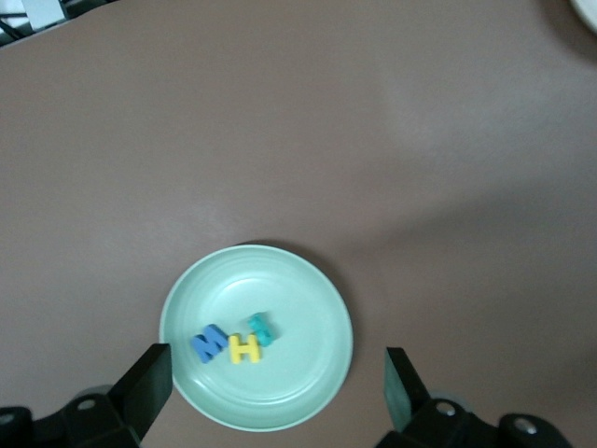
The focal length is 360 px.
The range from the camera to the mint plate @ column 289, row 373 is 39 cm.
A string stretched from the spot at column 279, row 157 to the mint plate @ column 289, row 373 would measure 23 cm.
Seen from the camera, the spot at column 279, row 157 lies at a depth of 38 cm.
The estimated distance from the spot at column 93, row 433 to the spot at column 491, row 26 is 45 cm.
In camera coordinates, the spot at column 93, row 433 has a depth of 9 cm.
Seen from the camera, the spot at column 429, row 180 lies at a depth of 37 cm.
